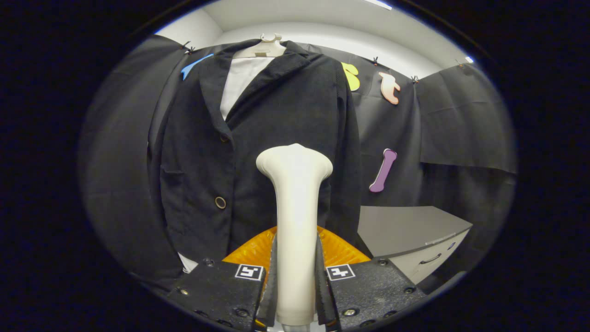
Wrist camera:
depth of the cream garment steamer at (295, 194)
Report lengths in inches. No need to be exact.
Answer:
5 in.
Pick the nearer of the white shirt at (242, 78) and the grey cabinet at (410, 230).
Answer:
the white shirt
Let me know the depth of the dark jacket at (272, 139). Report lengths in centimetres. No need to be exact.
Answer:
Roughly 23 cm.
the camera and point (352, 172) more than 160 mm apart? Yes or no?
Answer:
Yes.
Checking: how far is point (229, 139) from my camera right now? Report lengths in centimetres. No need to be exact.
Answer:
I'd estimate 21 cm.
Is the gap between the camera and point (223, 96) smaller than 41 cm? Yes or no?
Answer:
Yes.
